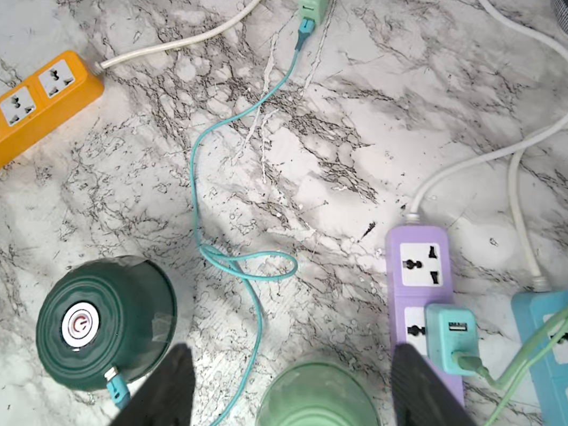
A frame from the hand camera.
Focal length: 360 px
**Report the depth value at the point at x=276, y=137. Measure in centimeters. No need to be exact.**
Approximately 38 cm.

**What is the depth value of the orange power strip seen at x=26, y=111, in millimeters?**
The depth is 392 mm.

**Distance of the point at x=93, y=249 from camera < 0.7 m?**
yes

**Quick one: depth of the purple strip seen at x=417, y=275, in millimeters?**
About 316 mm from the camera.

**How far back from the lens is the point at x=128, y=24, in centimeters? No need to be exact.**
The camera is 43 cm from the point at x=128, y=24.

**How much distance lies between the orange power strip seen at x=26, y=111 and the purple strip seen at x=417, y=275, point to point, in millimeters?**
Somewhere around 433 mm.

